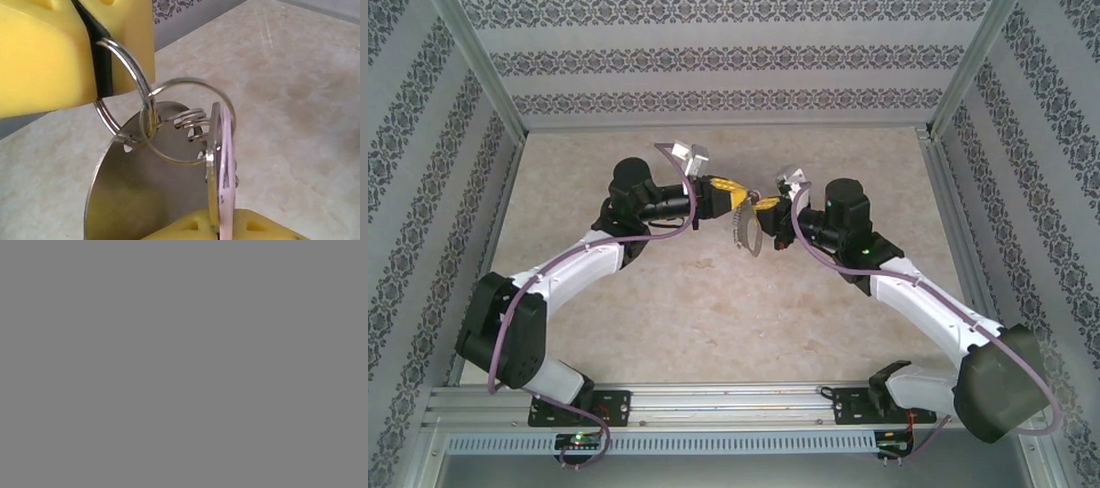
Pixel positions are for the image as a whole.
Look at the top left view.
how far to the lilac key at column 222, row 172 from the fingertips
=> 29 millimetres
